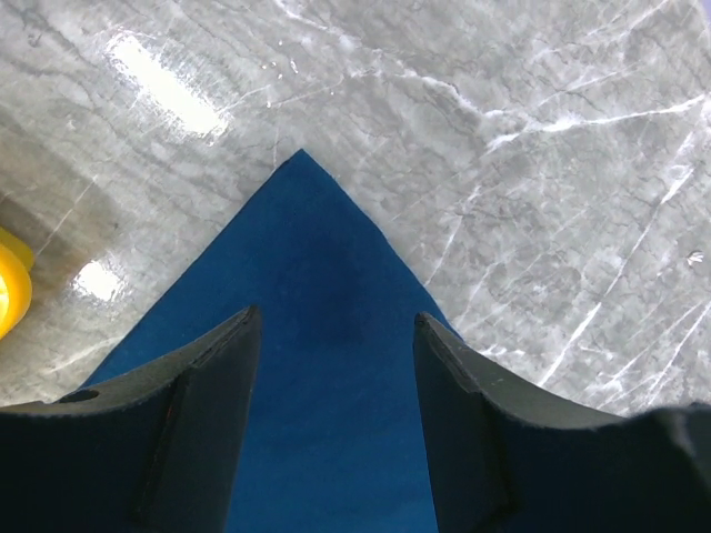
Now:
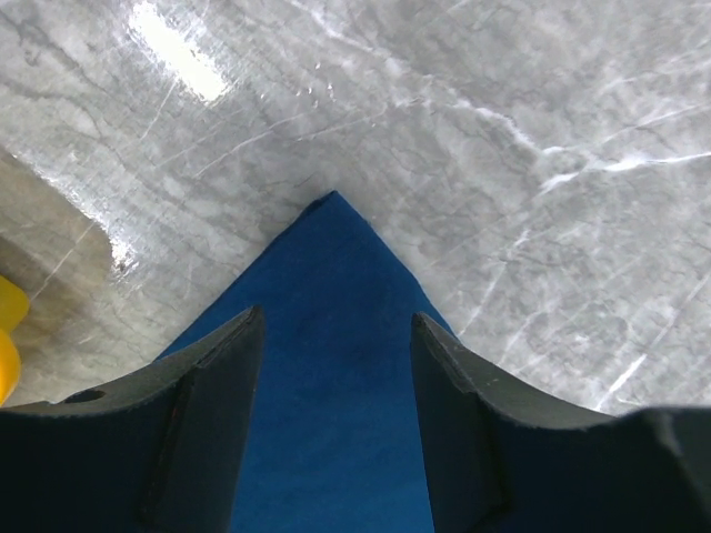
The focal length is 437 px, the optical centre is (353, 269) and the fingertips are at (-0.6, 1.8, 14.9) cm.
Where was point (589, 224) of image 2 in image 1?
[534, 180]
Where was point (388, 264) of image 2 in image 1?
[355, 218]
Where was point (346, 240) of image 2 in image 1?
[315, 196]
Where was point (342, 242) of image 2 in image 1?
[312, 197]
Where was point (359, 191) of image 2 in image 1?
[324, 152]
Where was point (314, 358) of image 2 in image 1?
[293, 306]
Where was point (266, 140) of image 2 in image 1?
[239, 108]
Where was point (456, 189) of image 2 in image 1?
[410, 149]
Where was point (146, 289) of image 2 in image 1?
[138, 245]
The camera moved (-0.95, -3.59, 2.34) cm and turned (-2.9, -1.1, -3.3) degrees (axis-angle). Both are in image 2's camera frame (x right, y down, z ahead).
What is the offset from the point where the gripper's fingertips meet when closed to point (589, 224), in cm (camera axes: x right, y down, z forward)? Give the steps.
Match in image 1: (534, 180)
Lens distortion: small
With the camera's turn undone = (534, 180) rotated by (2.9, 1.1, 3.3) degrees = (552, 167)
Shift in y = 167 - 224 = -57 px
Pixels from centre = 167 - 269 = -102 px
Depth = (focal length × move down - pixels from centre × move ahead) / shift = (437 × (-3.59) - (-102) × 2.34) / (-57) = (-1568.83 - (-238.68)) / (-57) = -1330.15 / (-57) = 23.3 cm
Right of the camera = (x - centre x) × depth / focal length = (589 - 353) × 23.3 / 437 = 12.6 cm
Down from the camera = (y - centre y) × depth / focal length = (224 - 269) × 23.3 / 437 = -2.4 cm
Offset = (right, down, depth) - fingertips = (12.6, -2.4, 23.3) - (-0.6, 1.8, 14.9) = (13.2, -4.2, 8.4) cm
Between the fingers? no
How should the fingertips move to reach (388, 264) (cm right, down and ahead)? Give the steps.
Match in image 1: (355, 218)
Lens distortion: small
With the camera's turn undone = (355, 218) rotated by (2.9, 1.1, 3.3) degrees = (367, 196)
Shift in y = 196 - 264 = -68 px
Pixels from centre = 196 - 269 = -73 px
Depth = (focal length × move down - pixels from centre × move ahead) / shift = (437 × (-3.59) - (-73) × 2.34) / (-68) = (-1568.83 - (-170.82)) / (-68) = -1398.01 / (-68) = 20.6 cm
Right of the camera = (x - centre x) × depth / focal length = (388 - 353) × 20.6 / 437 = 1.6 cm
Down from the camera = (y - centre y) × depth / focal length = (264 - 269) × 20.6 / 437 = -0.2 cm
Offset = (right, down, depth) - fingertips = (1.6, -0.2, 20.6) - (-0.6, 1.8, 14.9) = (2.2, -2.0, 5.7) cm
Between the fingers? no
